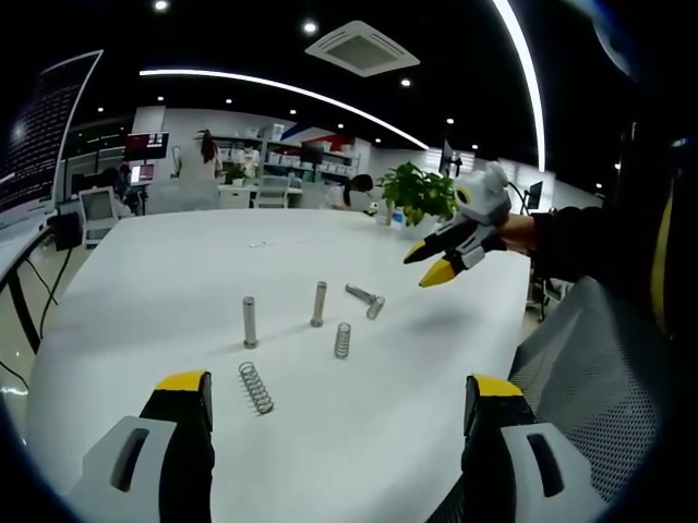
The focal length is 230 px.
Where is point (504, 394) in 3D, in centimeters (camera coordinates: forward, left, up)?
(7.2, -7.1, -5.5)

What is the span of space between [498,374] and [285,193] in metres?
3.303

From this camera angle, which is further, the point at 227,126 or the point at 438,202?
the point at 227,126

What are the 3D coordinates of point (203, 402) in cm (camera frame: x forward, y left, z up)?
(6.9, 5.6, -5.3)

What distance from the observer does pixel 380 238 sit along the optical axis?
868 mm

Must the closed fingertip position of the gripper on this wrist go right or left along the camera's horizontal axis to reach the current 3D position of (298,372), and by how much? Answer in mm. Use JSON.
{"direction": "left", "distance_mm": 48}

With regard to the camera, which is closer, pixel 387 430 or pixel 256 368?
pixel 387 430

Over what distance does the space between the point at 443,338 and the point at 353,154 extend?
279.19 inches

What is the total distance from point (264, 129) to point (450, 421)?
242.33 inches

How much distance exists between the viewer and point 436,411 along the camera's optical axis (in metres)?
0.181

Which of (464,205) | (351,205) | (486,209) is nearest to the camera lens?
(486,209)

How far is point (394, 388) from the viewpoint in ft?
0.682

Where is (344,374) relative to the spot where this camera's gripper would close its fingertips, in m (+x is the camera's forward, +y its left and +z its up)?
(0.104, 0.003, -0.047)

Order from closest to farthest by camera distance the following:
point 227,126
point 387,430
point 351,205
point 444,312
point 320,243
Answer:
point 387,430, point 444,312, point 320,243, point 351,205, point 227,126

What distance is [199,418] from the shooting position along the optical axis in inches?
2.28

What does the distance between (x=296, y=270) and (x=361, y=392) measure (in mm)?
299

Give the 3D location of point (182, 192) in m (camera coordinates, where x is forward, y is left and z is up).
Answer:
(0.991, 0.883, 0.433)

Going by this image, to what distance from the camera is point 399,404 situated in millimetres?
188

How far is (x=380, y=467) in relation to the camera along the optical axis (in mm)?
124

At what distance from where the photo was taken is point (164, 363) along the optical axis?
168 millimetres

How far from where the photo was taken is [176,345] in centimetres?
19.5

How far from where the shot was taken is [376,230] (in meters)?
1.015

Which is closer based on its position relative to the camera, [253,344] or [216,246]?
[253,344]

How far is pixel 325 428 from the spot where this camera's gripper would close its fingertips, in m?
0.081

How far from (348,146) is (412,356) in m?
7.194

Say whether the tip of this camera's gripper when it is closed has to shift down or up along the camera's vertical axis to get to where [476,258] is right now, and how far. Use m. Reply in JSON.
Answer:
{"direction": "up", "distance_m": 0.074}

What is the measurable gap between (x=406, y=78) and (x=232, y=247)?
4119mm
